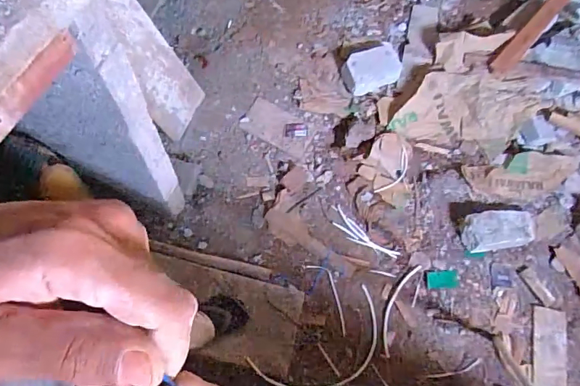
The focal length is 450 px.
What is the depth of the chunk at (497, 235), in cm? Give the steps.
Edge pixels: (460, 235), (535, 225)
Real size ≈ 23.5 cm
Size in the image = √((535 − 460)² + (235 − 225)²) = 76 px
Distance = focal length × real size / size in the image = 450 × 23.5 / 76 = 139.1 cm
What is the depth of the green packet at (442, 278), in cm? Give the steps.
Edge pixels: (424, 280), (459, 279)
Real size ≈ 10.6 cm
Size in the image = √((459 − 424)² + (280 − 279)²) = 35 px
Distance = focal length × real size / size in the image = 450 × 10.6 / 35 = 136.3 cm
